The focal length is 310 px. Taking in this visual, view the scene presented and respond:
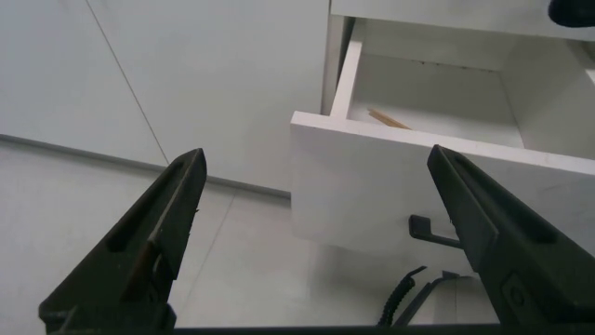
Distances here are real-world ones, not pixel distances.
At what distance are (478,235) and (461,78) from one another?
58.5cm

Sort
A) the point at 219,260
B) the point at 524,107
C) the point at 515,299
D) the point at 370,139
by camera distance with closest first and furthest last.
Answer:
the point at 515,299
the point at 370,139
the point at 524,107
the point at 219,260

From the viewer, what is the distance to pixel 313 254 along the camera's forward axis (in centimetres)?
67.5

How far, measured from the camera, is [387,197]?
11.64 inches

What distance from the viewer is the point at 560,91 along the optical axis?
40.7 centimetres

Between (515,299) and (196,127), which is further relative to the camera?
(196,127)

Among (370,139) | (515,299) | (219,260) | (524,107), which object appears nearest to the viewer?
(515,299)

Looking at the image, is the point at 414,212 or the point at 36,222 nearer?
the point at 414,212

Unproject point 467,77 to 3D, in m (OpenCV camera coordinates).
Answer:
(0.337, -0.187, 0.575)

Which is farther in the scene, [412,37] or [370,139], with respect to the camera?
[412,37]

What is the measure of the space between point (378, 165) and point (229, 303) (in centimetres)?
48.9

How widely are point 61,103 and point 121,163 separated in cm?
24.0

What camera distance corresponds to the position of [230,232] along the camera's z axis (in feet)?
2.337

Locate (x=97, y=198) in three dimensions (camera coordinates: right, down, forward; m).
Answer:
(-0.510, 0.065, 0.771)

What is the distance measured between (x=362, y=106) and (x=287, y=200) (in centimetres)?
33.2

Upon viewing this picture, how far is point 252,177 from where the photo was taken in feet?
2.166

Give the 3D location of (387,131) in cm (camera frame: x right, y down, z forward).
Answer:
(7.8, -3.5, 25.1)

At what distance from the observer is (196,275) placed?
651 millimetres

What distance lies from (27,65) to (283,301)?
2.223 feet

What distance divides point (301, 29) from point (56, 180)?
31.66 inches

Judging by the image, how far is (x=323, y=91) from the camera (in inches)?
17.94

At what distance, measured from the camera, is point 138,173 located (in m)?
0.816

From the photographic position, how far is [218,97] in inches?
20.11
